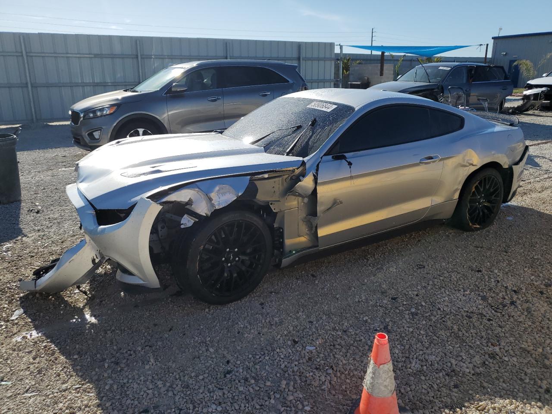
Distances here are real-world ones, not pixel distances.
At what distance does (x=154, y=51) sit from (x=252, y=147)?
508 inches

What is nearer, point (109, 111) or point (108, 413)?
point (108, 413)

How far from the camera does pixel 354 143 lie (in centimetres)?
393

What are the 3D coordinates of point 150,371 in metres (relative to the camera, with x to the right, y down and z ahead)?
(-0.81, 1.06, 2.84)

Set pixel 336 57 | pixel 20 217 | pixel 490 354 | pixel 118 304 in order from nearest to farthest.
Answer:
pixel 490 354
pixel 118 304
pixel 20 217
pixel 336 57

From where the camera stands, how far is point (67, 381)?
275 cm

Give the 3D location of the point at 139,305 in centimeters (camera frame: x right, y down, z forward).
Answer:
(-111, 80, 360)

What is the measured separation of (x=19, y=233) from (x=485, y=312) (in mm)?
4825

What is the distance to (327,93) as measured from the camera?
4.60 m

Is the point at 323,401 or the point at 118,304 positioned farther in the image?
the point at 118,304

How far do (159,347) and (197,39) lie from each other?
48.0ft

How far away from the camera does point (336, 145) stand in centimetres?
381

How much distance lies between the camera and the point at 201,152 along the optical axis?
3.76 metres

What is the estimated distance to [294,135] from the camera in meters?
4.00

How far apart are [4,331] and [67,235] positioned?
5.88 ft

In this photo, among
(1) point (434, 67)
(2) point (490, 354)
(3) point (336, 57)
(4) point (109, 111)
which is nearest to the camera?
(2) point (490, 354)

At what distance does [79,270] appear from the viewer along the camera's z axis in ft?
11.3

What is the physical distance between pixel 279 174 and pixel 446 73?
10.3m

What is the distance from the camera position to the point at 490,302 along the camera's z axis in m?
3.66

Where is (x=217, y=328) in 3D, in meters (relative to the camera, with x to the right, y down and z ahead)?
(-0.43, 0.90, 3.27)

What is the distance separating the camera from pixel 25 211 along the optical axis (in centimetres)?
575

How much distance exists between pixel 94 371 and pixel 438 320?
8.13ft

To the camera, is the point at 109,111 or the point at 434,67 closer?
the point at 109,111
